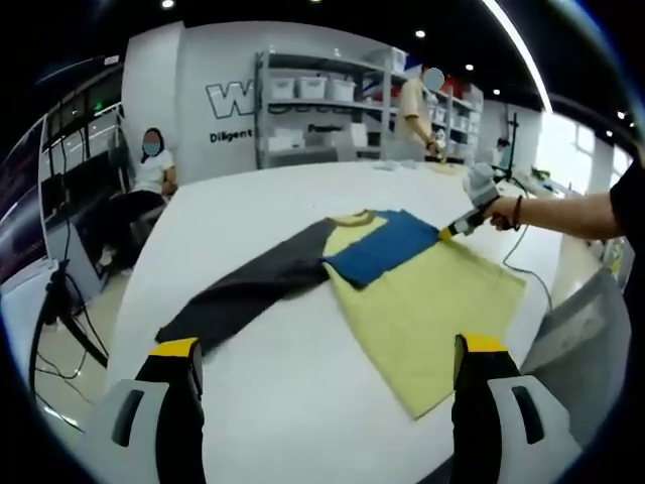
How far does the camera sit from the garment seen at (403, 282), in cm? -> It's roughly 32.7 cm from the lens.
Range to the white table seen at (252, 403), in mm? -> 163 mm, roughly.
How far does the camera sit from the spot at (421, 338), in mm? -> Around 236 mm.
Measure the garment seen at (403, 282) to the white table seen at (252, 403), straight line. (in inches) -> roughly 10.9 in
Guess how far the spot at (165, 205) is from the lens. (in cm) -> Maybe 145.1 cm.
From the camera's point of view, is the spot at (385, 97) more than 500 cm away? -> No.
